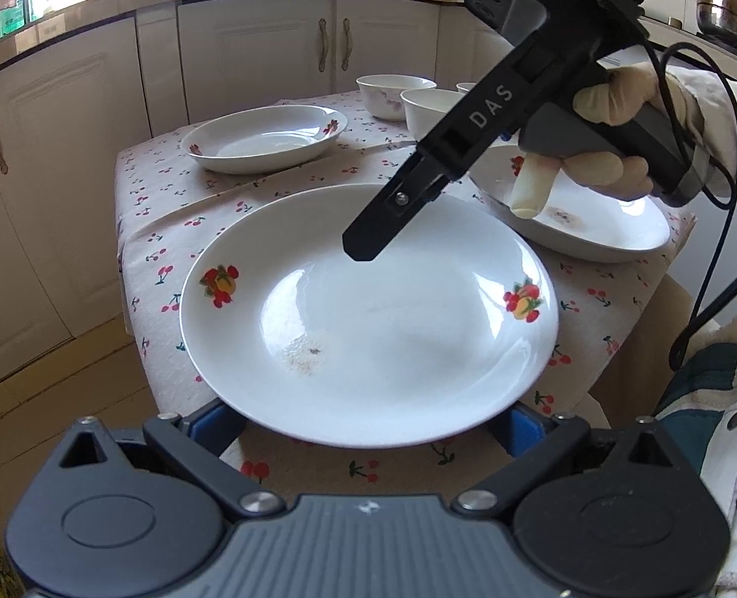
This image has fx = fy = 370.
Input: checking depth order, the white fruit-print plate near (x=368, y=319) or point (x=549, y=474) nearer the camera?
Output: point (x=549, y=474)
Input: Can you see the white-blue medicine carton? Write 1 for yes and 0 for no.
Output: 0
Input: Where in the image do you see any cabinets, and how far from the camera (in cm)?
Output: (x=254, y=51), 65.4 cm
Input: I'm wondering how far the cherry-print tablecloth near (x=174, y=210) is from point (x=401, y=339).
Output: about 23.6 cm
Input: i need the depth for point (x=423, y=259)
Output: about 21.6 cm
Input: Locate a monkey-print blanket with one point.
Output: not in view
